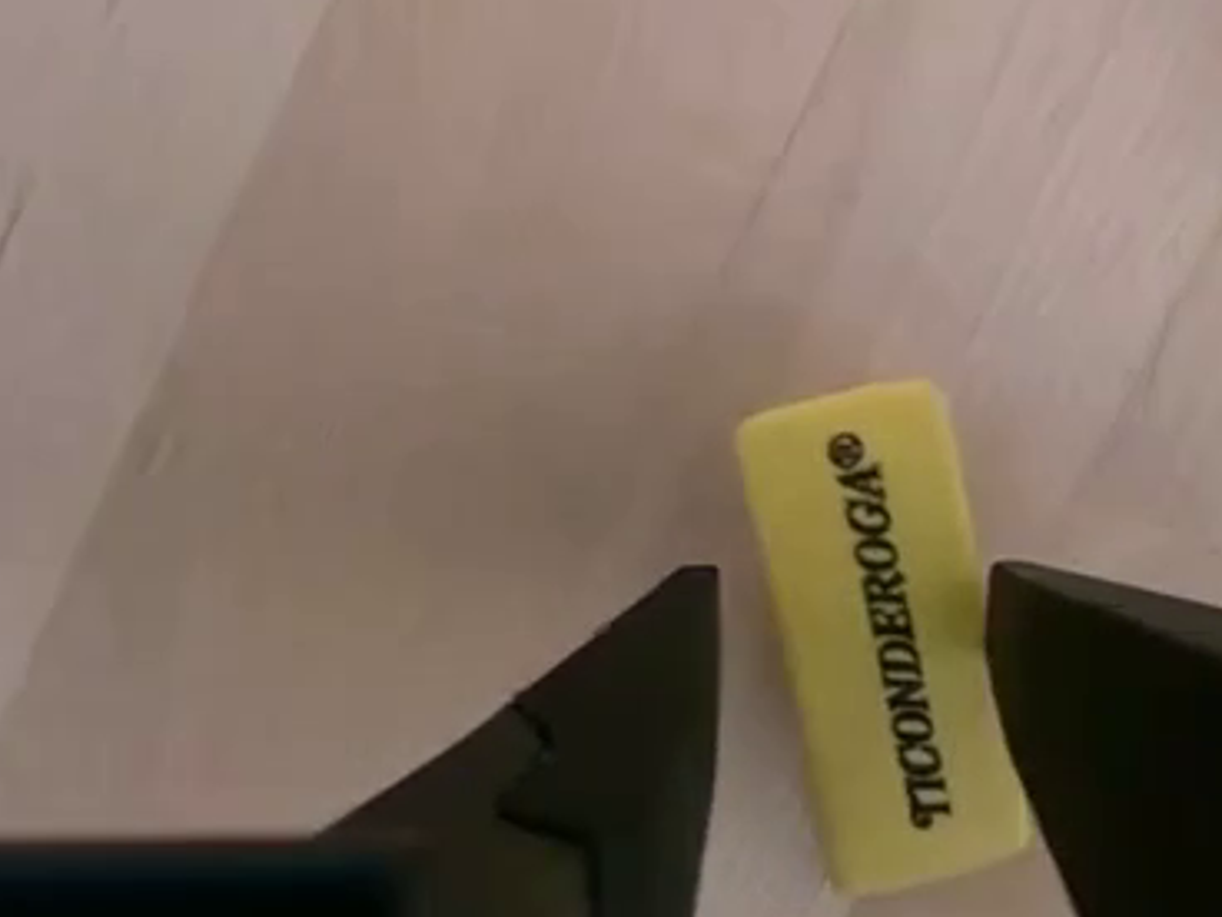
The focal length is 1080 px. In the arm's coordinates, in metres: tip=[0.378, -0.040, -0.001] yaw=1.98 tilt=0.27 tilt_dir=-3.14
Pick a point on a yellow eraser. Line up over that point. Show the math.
Yellow eraser: at (874, 626)
Going straight down, the gripper lands at: (870, 614)
Gap right in the image ≈ 0.000 m
Gap up in the image ≈ -0.001 m
Image right, in the arm's axes = (cos(yaw), sin(yaw)) = (cos(1.98), sin(1.98)) = (-0.398, 0.917)
Image up, in the arm's axes = (-sin(yaw), cos(yaw)) = (-0.917, -0.398)
Move = gap right × image right + gap up × image up = 0.000 × (-0.398, 0.917) + (-0.001) × (-0.917, -0.398) = (0.001, 0.000) m
Target = tip + move = (0.378, -0.040) + (0.001, 0.000) = (0.379, -0.040) m
Length of the move = √(0.001² + 0.000²) = 0.001 m
Lined up already (within 0.02 m)? 0.001 < 0.02, so yes
